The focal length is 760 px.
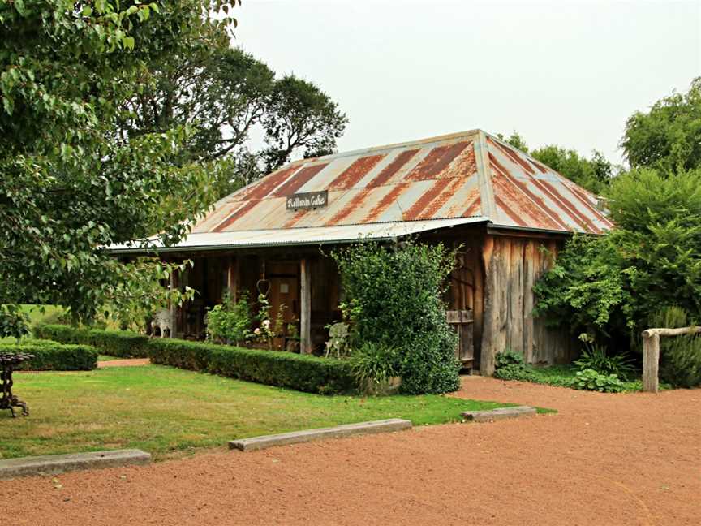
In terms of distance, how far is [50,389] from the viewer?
37.9 ft

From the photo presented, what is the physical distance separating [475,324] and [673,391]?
3506 mm

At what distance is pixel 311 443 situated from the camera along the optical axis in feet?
25.1

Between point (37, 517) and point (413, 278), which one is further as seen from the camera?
point (413, 278)

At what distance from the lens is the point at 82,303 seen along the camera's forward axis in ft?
21.5

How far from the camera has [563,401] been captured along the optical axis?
11.2 meters

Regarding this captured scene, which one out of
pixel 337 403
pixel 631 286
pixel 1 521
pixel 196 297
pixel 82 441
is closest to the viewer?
pixel 1 521

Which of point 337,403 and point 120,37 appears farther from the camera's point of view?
point 337,403

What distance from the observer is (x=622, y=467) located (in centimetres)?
709

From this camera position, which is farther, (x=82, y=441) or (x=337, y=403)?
(x=337, y=403)

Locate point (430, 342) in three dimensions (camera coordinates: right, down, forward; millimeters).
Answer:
(1207, 1207, 11539)

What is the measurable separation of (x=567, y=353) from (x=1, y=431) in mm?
10722

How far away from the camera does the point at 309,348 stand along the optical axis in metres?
14.3

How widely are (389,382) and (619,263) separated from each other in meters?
5.23

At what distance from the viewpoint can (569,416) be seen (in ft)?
32.6

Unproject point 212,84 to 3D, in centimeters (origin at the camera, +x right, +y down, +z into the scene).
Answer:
(-629, -818, 3494)

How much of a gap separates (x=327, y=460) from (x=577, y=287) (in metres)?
8.19

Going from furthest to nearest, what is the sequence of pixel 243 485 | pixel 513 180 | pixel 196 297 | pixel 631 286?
pixel 196 297
pixel 513 180
pixel 631 286
pixel 243 485

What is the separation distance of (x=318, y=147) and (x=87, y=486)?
118 ft

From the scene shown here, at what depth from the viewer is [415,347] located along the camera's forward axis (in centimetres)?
1140

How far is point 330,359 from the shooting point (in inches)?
468

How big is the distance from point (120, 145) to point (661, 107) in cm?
2646

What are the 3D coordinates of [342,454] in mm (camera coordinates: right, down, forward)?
(-73, 1812, 7219)
